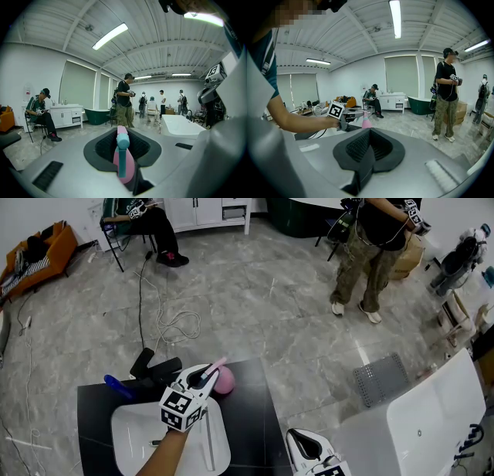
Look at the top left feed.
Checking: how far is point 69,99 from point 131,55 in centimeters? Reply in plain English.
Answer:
About 306 cm apart.
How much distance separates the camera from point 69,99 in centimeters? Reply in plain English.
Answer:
It's roughly 193 cm from the lens.
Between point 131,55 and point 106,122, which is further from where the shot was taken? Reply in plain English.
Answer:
The more distant is point 106,122.
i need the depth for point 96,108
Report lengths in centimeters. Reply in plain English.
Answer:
I'd say 297 cm.
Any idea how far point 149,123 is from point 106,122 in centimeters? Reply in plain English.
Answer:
Around 216 cm, point to point.
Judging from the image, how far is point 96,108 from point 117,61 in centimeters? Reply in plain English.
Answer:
~274 cm
